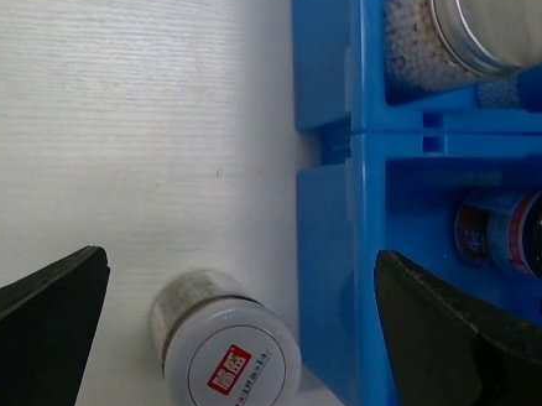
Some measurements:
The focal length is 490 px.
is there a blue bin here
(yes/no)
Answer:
Yes.
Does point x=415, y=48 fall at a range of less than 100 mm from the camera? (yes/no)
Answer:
No.
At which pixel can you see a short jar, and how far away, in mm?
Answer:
x=232, y=368, 209 mm
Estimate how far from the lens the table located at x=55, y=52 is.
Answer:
I'd estimate 271 mm.
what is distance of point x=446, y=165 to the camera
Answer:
Looks like 349 mm.
